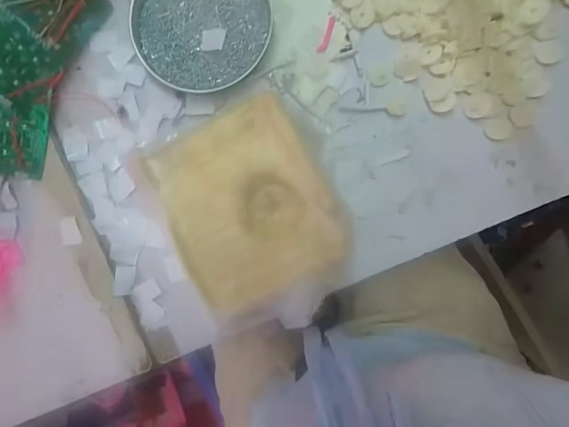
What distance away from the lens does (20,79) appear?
31.8 centimetres

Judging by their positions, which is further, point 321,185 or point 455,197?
point 455,197

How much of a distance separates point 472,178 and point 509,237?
1.590ft

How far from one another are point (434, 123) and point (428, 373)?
22.4cm

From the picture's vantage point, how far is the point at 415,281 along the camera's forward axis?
1.447 ft

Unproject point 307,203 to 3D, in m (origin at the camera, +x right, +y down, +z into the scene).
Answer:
(0.020, -0.009, 0.341)

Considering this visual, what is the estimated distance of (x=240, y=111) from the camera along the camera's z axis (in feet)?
1.095

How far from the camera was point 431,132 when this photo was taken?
1.199ft

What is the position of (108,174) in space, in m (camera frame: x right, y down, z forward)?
(-0.186, -0.041, 0.360)

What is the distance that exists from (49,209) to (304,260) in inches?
10.51

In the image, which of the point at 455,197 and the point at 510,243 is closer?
the point at 455,197

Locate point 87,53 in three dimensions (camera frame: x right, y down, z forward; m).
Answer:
(-0.202, -0.165, 0.345)

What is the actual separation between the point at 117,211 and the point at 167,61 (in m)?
0.163

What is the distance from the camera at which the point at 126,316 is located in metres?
0.364

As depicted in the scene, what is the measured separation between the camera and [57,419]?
3.471 ft

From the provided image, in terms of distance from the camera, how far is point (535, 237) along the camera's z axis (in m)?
0.791

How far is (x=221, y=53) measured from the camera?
34.5cm

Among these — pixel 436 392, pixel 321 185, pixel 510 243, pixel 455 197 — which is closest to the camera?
pixel 436 392

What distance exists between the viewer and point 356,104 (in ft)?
1.197

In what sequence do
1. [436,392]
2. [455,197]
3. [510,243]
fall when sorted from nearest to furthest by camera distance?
[436,392] < [455,197] < [510,243]

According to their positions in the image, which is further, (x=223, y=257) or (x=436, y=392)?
(x=223, y=257)

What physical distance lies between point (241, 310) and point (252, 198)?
107 mm

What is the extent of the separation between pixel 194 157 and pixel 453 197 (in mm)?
254
